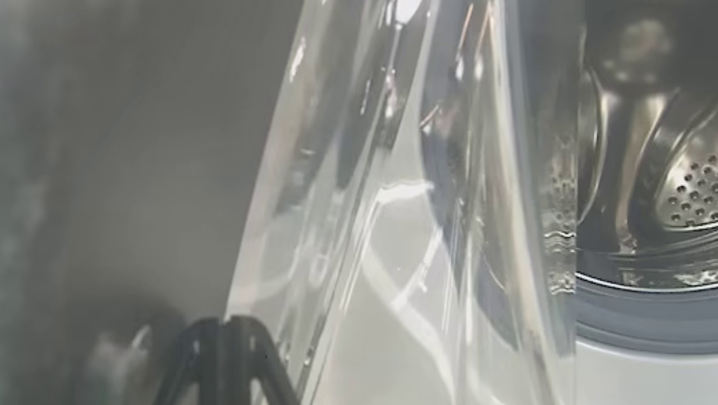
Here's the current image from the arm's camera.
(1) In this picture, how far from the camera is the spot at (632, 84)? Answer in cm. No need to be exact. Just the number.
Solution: 49
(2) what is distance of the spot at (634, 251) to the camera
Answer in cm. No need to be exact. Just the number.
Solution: 53
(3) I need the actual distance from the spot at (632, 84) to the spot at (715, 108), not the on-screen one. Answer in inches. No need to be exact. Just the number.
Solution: 2
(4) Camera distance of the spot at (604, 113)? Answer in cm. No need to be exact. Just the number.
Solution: 50
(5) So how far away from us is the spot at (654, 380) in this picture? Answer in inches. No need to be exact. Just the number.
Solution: 21
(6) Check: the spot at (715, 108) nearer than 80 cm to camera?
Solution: Yes
